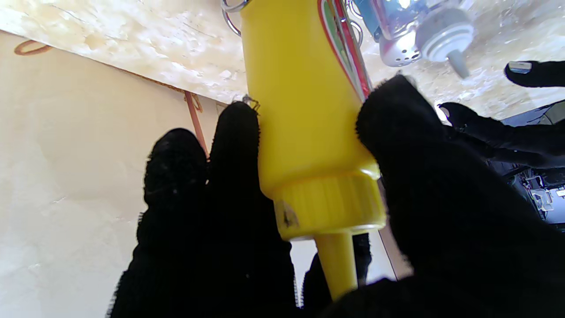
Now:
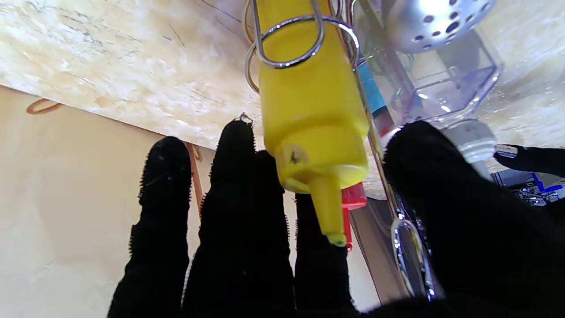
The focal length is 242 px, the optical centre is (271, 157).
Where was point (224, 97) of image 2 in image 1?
[219, 31]
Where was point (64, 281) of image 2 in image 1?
[75, 216]
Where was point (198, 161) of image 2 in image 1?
[199, 111]
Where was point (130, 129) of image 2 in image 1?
[125, 75]
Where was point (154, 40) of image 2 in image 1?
out of view
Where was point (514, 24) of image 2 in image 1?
out of view
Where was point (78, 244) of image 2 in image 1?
[85, 184]
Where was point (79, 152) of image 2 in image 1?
[75, 95]
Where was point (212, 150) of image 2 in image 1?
[212, 100]
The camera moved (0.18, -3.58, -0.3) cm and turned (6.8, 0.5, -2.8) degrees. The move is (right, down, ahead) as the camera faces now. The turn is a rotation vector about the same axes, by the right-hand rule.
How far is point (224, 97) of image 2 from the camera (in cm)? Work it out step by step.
In image 1: (219, 31)
Lens distortion: small
With the camera's turn undone = (219, 31) rotated by (-6.8, -0.5, 2.8) degrees = (225, 63)
Shift in y = 63 - 97 = -34 px
Pixels from centre = 63 - 157 = -94 px
Depth = (focal length * move down - pixels from centre * move ahead) / shift = (242 * (-3.58) - (-94) * (-0.3)) / (-34) = (-866.36 - 28.2) / (-34) = -894.56 / (-34) = 26.3 cm
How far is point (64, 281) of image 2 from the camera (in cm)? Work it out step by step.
In image 1: (75, 216)
Lens distortion: small
With the camera's turn undone = (75, 216) rotated by (-6.8, -0.5, 2.8) degrees = (61, 238)
Shift in y = 238 - 281 = -43 px
Pixels from centre = 238 - 157 = 81 px
Depth = (focal length * move down - pixels from centre * move ahead) / shift = (242 * (-3.58) - 81 * (-0.3)) / (-43) = (-866.36 - (-24.3)) / (-43) = -842.06 / (-43) = 19.6 cm
